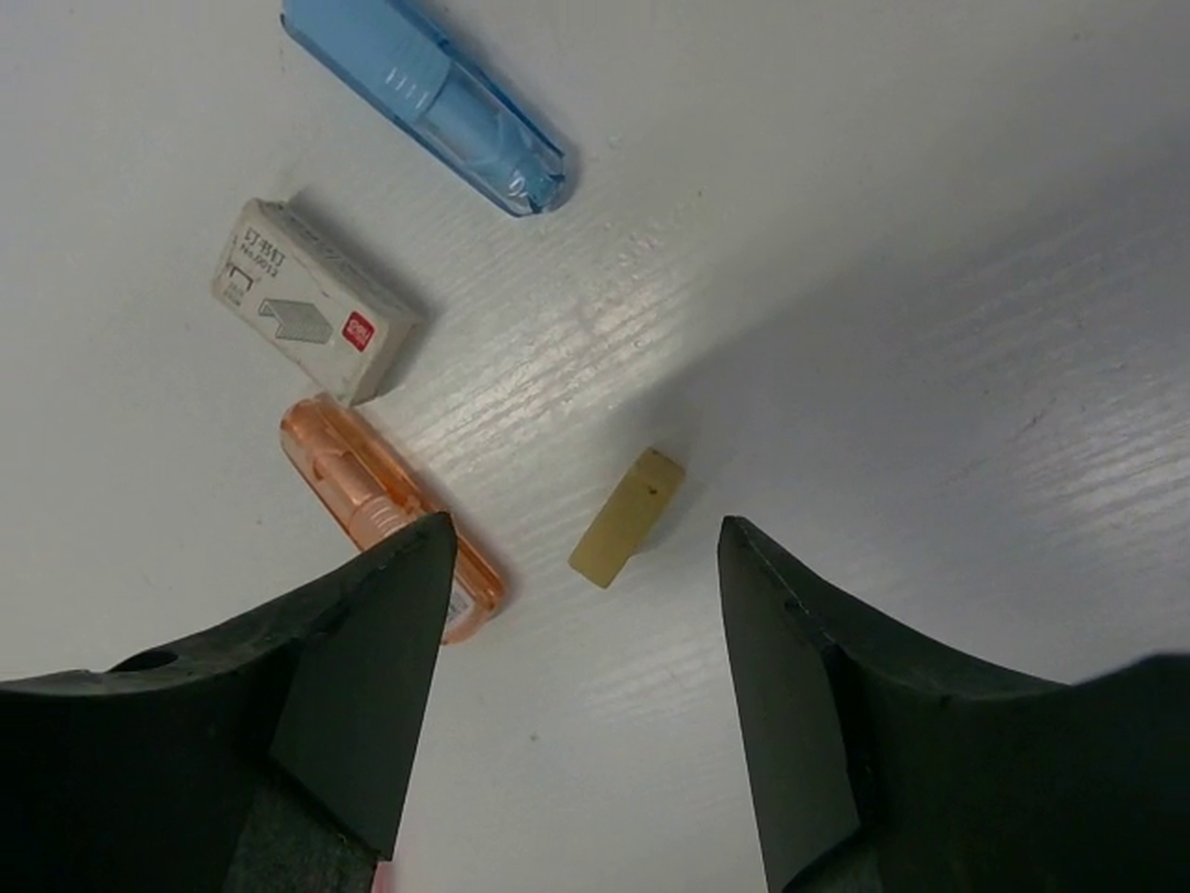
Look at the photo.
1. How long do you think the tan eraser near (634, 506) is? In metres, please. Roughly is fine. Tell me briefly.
It measures roughly 0.04 m.
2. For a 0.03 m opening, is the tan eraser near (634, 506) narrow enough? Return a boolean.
True
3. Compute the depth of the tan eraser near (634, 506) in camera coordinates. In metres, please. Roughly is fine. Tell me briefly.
About 0.18 m from the camera.
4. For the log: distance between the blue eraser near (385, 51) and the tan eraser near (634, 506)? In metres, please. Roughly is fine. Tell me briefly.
Looks like 0.13 m.
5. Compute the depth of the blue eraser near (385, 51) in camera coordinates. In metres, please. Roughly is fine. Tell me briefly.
Looks like 0.17 m.
